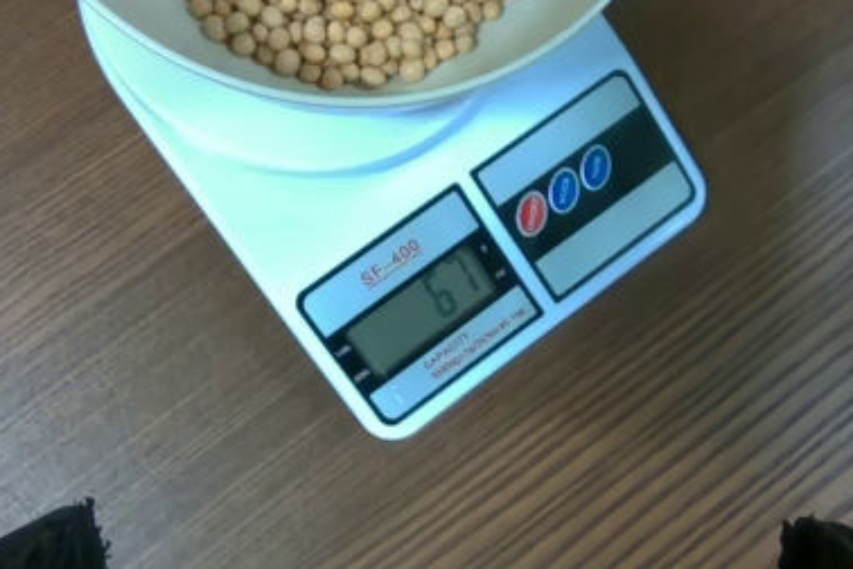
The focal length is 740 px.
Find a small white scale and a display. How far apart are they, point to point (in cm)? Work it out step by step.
Small white scale: pixel (497, 199), depth ≈ 25.2 cm
Display: pixel (452, 287), depth ≈ 25.1 cm
Gap across the image ≈ 3.4 cm
Depth gap = 25.2 − 25.1 = 0.1 cm
Distance = √(gap across the image² + depth gap²) = √(3.4² + 0.1²) = 3.4 cm
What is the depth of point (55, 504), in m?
0.248
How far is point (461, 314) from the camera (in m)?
0.253
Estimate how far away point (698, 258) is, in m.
0.283
